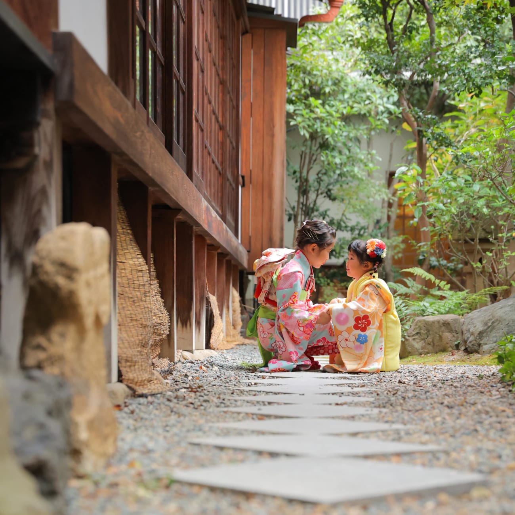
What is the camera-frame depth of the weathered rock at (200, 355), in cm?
496.5
